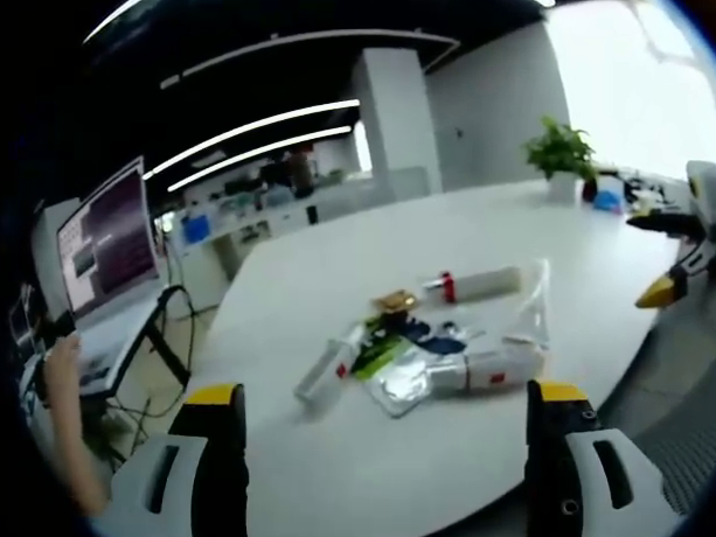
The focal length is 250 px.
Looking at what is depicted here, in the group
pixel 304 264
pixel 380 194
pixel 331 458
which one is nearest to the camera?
pixel 331 458

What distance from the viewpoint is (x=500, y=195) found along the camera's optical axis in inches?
39.16

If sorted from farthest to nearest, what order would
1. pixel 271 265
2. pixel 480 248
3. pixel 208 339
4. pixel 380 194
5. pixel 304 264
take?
pixel 380 194 → pixel 271 265 → pixel 304 264 → pixel 480 248 → pixel 208 339

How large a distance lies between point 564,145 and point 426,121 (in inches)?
88.48

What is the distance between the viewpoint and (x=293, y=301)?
1.546 feet

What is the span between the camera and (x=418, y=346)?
275 millimetres

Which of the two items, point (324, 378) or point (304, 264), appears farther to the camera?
point (304, 264)

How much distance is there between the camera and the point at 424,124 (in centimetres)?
252.6

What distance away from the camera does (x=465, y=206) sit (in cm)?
90.2

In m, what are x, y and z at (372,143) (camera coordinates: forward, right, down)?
(2.785, 0.148, -1.551)

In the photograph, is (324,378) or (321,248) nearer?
(324,378)

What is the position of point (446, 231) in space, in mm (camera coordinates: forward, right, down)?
(651, 244, -104)

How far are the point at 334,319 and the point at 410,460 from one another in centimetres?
25.2

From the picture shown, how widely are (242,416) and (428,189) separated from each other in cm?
216.9

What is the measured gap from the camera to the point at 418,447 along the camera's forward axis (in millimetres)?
163

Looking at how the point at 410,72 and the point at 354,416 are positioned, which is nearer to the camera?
the point at 354,416

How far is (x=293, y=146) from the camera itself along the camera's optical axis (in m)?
4.63

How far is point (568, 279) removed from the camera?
0.30 m

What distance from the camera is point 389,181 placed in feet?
6.52

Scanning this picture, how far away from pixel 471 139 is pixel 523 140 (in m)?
0.79

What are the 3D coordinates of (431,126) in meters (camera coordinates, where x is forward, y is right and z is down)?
(2.560, 0.853, -1.734)

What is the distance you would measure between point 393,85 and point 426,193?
146.8cm

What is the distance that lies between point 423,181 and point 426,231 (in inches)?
59.46
